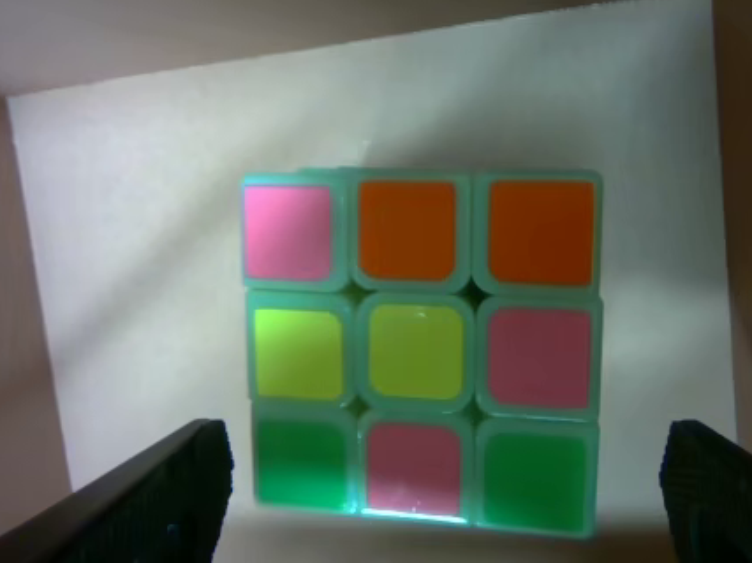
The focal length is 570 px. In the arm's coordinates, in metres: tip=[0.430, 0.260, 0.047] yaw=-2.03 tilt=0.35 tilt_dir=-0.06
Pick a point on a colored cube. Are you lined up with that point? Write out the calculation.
Colored cube: pixel (538, 333)
Going straight down, the gripper lands at: (435, 453)
Error right in the image ≈ 0.016 m
Error up in the image ≈ 0.022 m
Image right, in the arm's axes = (cos(yaw), sin(yaw)) = (cos(-2.03), sin(-2.03)) = (-0.443, -0.896)
Image up, in the arm's axes = (-sin(yaw), cos(yaw)) = (0.896, -0.443)
Move = error right × image right + error up × image up = 0.016 × (-0.443, -0.896) + 0.022 × (0.896, -0.443) = (0.013, -0.024) m
Goal = tip + move = (0.430, 0.260) + (0.013, -0.024) = (0.443, 0.236) m
Distance to move = √(0.013² + (-0.024)²) = 0.027 m
Lined up (within 0.02 m)? 0.027 ≥ 0.02, so no
